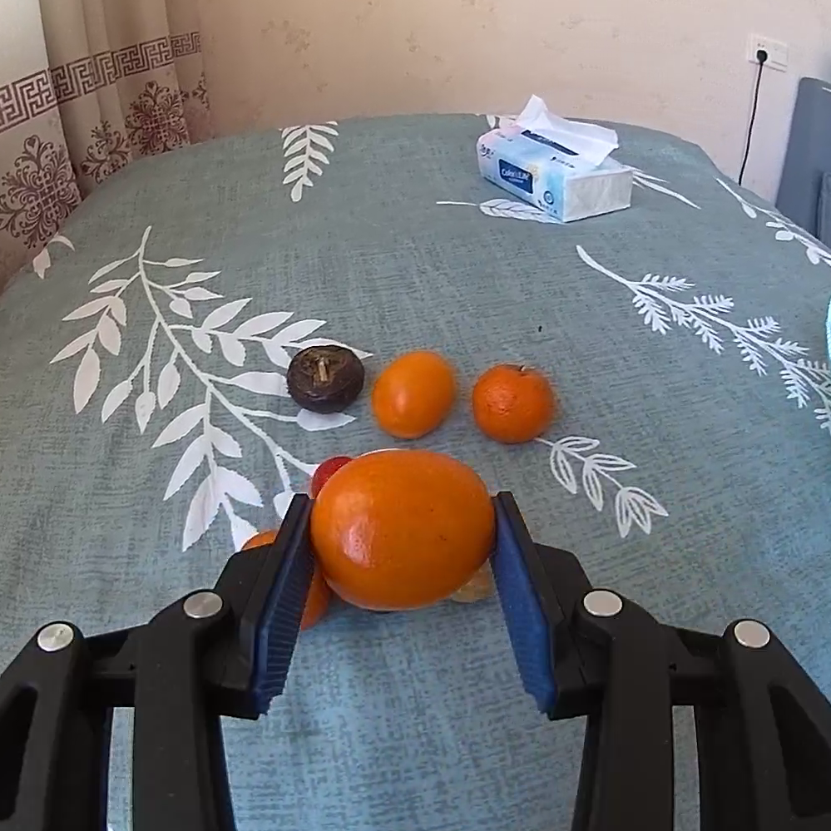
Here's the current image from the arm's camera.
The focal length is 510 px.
<question>If this photo were flipped upside down, would the orange at (400,523) appear above the dark wrinkled fruit at (326,377)?
A. yes
B. no</question>
<answer>A.</answer>
<question>Counting pixel rows from the top of the image, which of the orange at (400,523) or the dark wrinkled fruit at (326,377) has the lower row index?
A. the orange
B. the dark wrinkled fruit</question>
<answer>B.</answer>
<question>If the orange at (400,523) were moved to exactly where the dark wrinkled fruit at (326,377) is, would it look smaller in the photo?
A. no
B. yes</question>
<answer>B.</answer>
